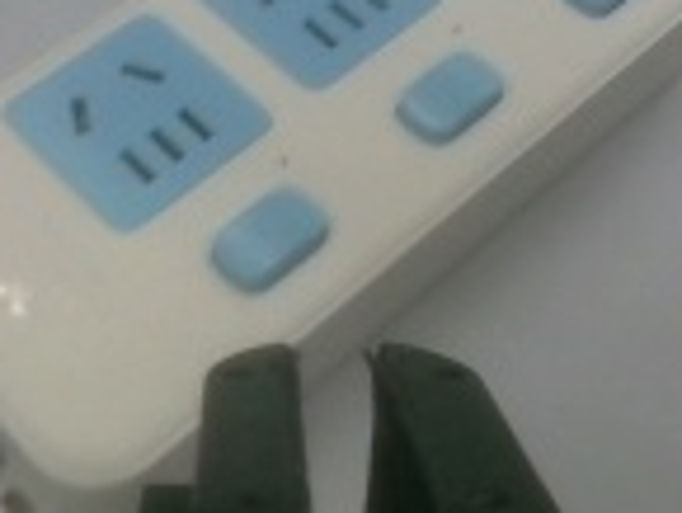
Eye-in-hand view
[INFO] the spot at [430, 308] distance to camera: 20 centimetres.
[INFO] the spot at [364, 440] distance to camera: 18 centimetres.
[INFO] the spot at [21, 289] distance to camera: 16 centimetres.
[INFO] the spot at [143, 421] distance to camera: 15 centimetres.
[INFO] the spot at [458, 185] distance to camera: 17 centimetres.
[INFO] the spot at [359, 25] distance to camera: 19 centimetres.
